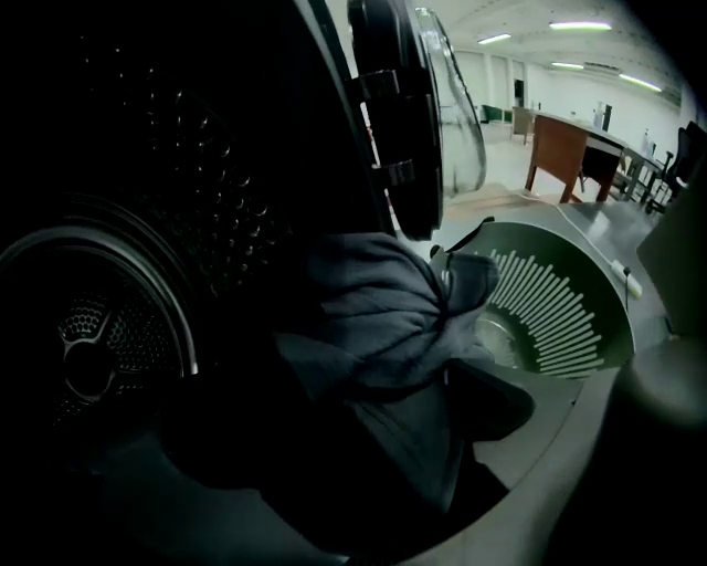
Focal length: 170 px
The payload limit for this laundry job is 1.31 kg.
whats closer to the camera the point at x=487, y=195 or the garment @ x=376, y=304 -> The garment @ x=376, y=304, by the look of it.
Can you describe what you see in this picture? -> A dark grey-blue piece of fabric is bunched up in front of a washing-machine-like drum, with a slotted basket to the right and desks in a bright room behind.
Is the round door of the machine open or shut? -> The machine's door is open.
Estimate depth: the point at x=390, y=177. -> Estimated at 11.5 centimeters.
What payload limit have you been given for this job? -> The payload limit is 1.31 kg.
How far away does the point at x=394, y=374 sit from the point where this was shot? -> 10.0 centimeters.
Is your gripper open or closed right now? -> My gripper appears to be closed on the dark fabric.
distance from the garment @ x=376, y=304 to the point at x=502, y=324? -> They're about 46.3 centimeters apart.
